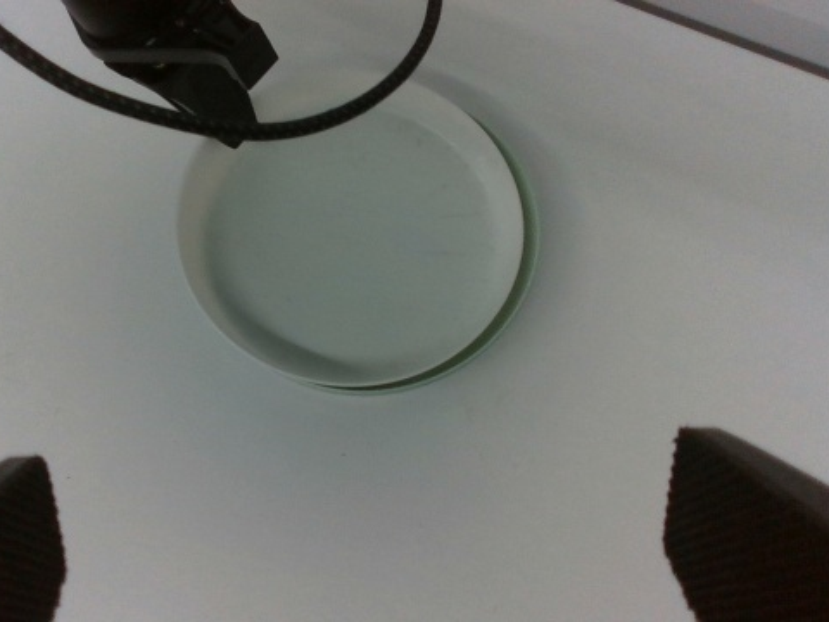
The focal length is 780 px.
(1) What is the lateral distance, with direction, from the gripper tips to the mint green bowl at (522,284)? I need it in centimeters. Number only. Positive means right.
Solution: +9.3
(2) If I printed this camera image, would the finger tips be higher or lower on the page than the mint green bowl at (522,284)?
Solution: lower
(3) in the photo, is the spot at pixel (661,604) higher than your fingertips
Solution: no
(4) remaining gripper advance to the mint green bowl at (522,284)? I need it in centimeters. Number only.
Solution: 30.0
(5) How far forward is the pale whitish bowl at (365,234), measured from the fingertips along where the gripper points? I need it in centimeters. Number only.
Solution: 33.2
